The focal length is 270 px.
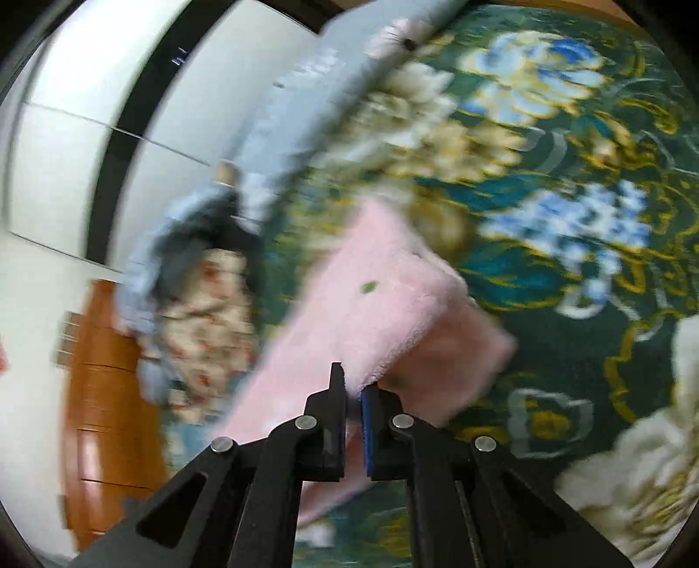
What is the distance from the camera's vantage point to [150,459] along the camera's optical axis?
0.838 m

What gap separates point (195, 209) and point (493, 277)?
518mm

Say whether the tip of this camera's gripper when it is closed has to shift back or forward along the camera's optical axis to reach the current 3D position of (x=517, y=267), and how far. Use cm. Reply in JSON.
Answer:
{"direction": "forward", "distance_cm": 2.8}

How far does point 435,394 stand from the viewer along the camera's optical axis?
153 millimetres

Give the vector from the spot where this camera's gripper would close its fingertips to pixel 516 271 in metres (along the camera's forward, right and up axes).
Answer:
(0.028, 0.113, 0.056)

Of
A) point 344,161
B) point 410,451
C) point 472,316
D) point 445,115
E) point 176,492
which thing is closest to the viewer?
point 176,492

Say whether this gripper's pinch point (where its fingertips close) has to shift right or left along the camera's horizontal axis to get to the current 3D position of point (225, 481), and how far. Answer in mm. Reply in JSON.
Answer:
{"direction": "left", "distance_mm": 34}

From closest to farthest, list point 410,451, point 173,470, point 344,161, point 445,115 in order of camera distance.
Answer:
point 410,451, point 445,115, point 344,161, point 173,470

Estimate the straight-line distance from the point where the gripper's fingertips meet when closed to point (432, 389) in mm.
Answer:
59

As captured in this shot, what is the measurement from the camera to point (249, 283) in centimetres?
43.6

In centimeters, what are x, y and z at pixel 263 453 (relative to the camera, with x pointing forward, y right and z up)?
(6.4, -2.4, -4.3)

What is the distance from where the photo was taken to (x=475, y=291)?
178 mm

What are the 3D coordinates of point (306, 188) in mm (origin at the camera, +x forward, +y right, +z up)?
(424, -72, 189)

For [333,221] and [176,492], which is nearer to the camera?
[176,492]

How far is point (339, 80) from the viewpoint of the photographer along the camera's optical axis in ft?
1.114

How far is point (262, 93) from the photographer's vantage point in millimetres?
1032

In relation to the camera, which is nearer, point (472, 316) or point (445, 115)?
point (472, 316)

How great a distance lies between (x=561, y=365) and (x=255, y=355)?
15.72 inches

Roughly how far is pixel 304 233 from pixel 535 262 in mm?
315

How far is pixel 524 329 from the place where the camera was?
145 millimetres

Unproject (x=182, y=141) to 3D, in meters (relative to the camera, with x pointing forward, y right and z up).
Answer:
(1.059, -0.901, 0.857)

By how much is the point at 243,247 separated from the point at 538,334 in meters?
0.476

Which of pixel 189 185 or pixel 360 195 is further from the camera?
pixel 189 185

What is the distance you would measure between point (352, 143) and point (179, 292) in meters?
0.405

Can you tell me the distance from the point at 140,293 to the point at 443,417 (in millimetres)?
553

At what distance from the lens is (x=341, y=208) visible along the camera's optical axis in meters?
0.334

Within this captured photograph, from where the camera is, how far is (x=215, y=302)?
0.435m
